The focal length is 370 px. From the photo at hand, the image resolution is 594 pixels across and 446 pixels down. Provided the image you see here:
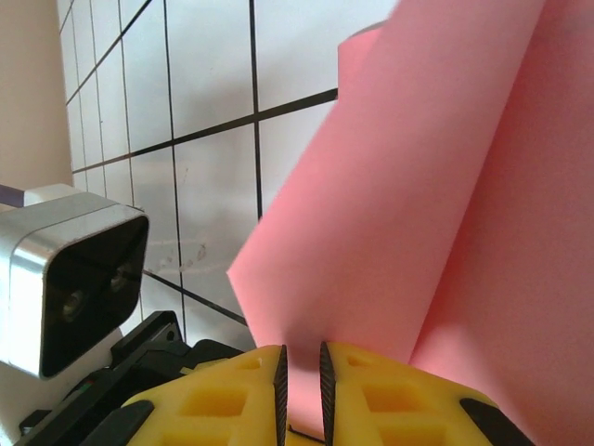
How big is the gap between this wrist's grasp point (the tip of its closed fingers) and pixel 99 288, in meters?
0.06

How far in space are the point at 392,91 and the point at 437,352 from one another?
0.07 m

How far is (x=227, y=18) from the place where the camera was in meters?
0.18

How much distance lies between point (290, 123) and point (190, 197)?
10.5 centimetres

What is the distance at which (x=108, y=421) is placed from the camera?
0.06 meters

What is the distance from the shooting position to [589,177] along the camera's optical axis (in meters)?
0.07

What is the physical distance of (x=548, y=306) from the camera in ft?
0.27

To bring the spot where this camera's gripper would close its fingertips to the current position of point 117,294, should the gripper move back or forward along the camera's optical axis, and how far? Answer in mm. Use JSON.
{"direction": "forward", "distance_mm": 25}

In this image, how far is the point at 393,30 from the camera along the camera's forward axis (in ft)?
0.24

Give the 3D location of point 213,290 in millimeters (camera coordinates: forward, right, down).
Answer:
(215, -49, 37)

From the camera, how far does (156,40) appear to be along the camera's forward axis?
0.25 metres

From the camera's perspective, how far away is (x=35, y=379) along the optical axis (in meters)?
0.12

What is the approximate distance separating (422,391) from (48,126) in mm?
669

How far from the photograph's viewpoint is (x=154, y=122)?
26.5 centimetres

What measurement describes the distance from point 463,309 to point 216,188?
142mm

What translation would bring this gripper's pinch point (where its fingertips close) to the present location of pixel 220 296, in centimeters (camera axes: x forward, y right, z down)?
(11.7, -4.6, 0.6)

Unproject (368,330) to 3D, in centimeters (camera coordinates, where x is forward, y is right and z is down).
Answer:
(9.2, 1.8, 2.6)

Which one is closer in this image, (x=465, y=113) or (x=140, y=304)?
(x=465, y=113)

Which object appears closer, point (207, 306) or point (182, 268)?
point (207, 306)

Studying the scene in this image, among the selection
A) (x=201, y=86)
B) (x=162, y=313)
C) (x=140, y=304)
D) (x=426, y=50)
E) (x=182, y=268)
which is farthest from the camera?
(x=140, y=304)

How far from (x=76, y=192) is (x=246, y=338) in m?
0.11

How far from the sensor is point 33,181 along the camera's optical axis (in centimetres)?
56.0

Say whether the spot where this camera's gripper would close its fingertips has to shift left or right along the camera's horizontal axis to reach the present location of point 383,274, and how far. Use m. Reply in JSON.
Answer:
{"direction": "right", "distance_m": 0.019}

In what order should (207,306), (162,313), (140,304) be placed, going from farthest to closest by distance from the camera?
(140,304) > (207,306) > (162,313)

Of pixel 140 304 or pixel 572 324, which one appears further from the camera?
pixel 140 304

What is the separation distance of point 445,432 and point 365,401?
1.3 cm

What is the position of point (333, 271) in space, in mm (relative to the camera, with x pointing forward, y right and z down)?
(91, 9, 11)
